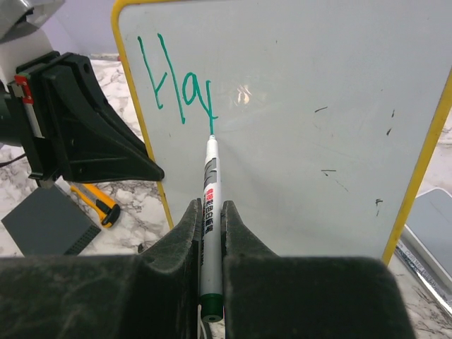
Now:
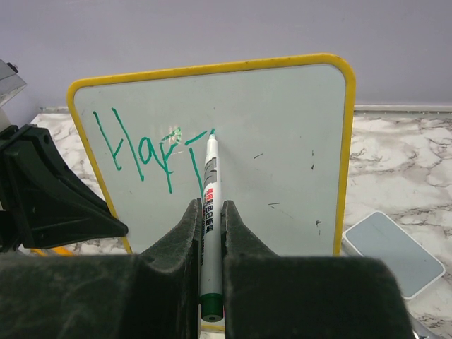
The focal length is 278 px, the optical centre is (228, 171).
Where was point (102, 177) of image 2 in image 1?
[142, 115]
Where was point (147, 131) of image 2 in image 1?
[194, 65]
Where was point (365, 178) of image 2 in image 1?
hidden
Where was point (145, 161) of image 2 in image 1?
[188, 101]
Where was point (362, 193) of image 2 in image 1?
hidden
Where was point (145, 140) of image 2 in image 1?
[191, 76]
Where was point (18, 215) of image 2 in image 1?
[57, 143]
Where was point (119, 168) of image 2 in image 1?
[160, 106]
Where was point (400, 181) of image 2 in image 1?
out of view
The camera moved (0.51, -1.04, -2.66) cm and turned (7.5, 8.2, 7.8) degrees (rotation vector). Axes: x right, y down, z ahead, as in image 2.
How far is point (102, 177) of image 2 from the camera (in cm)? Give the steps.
In image 1: (142, 115)
Lens distortion: small
Corrected for the turn = (142, 115) rotated by (-7.5, -8.2, -7.8) degrees = (93, 165)
Parallax in y = 165 - 177 = -12 px
Pixels from centre = 165 - 171 = -6 px
Depth = (focal length * move down - pixels from centre * move ahead) / parallax = (278 * (-1.04) - (-6) * (-2.66)) / (-12) = (-289.12 - 15.96) / (-12) = -305.08 / (-12) = 25.4 cm
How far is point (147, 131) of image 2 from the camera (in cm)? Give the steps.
In image 1: (194, 65)
Lens distortion: small
Corrected for the turn = (194, 65) rotated by (-7.5, -8.2, -7.8) degrees = (143, 110)
Parallax in y = 110 - 131 = -21 px
Pixels from centre = 110 - 171 = -61 px
Depth = (focal length * move down - pixels from centre * move ahead) / parallax = (278 * (-1.04) - (-61) * (-2.66)) / (-21) = (-289.12 - 162.26) / (-21) = -451.38 / (-21) = 21.5 cm
